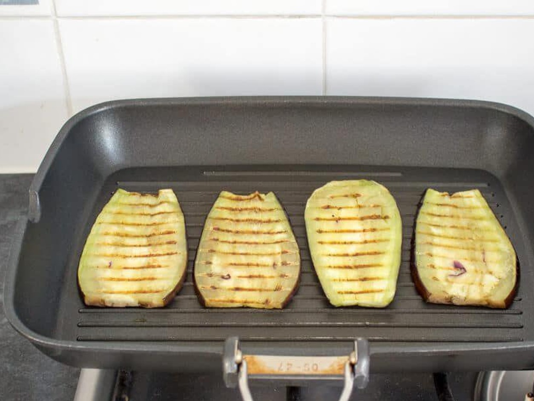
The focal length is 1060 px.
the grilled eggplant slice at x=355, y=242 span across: 63 millimeters
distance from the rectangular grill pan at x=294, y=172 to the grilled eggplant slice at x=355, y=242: 78 millimeters
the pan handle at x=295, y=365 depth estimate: 583 millimeters
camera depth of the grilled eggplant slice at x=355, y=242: 727 millimeters
